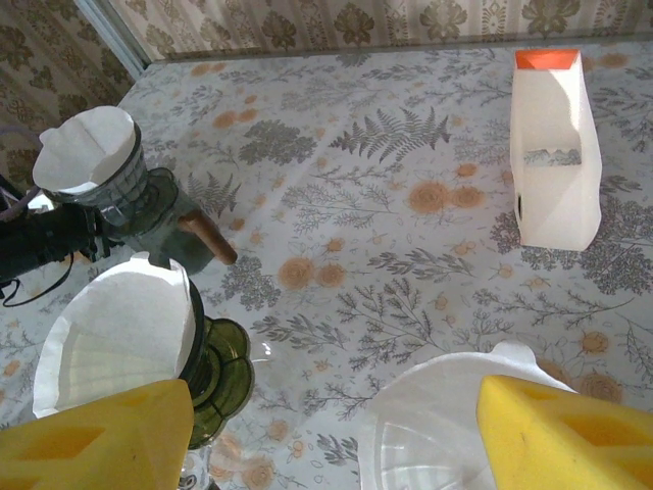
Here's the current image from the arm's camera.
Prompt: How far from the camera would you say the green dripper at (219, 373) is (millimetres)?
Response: 282

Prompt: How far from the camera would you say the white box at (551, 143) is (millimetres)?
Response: 430

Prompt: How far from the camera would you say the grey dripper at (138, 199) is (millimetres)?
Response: 399

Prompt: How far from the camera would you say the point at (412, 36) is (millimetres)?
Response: 624

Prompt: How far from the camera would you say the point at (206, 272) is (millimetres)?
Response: 487

